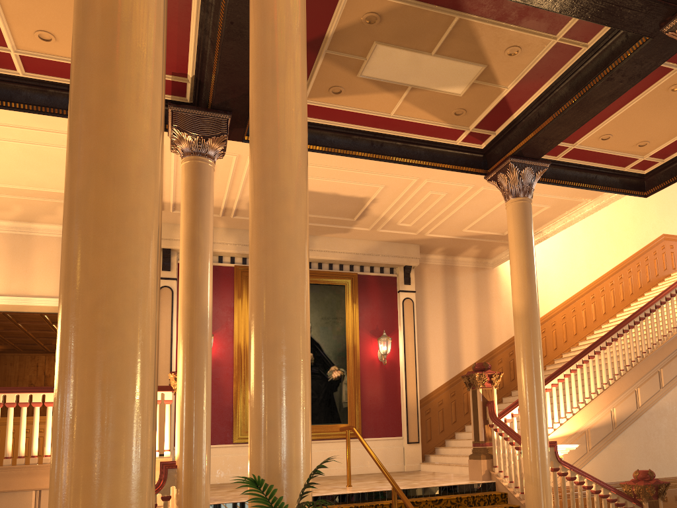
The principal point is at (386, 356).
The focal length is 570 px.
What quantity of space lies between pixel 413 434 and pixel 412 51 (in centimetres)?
771

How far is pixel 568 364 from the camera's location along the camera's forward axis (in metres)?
9.40

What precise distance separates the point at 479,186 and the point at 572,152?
1714 mm

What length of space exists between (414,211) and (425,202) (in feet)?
1.43

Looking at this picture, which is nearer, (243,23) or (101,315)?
(101,315)

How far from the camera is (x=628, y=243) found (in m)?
15.4

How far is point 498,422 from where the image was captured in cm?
836

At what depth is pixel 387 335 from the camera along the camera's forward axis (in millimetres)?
11914

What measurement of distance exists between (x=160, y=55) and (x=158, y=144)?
404mm

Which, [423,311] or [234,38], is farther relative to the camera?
[423,311]

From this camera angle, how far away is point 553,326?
14.1m

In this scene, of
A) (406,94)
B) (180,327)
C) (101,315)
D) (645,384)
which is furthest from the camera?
(645,384)

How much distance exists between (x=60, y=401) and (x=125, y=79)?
127 centimetres

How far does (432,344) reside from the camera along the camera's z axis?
506 inches

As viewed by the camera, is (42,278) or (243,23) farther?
(42,278)

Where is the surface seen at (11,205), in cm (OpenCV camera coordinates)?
(-621, -250, 953)

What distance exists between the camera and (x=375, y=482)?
9111 mm

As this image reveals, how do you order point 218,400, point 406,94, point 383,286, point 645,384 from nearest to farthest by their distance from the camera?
point 406,94 → point 645,384 → point 218,400 → point 383,286

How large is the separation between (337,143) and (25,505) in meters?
5.66

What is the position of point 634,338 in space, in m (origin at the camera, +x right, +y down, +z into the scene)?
(5.19, -0.36, 11.91)

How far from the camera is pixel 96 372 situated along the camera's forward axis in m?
2.06

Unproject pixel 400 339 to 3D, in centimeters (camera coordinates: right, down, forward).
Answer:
(36, -36, 1227)

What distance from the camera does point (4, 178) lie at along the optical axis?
8613 mm
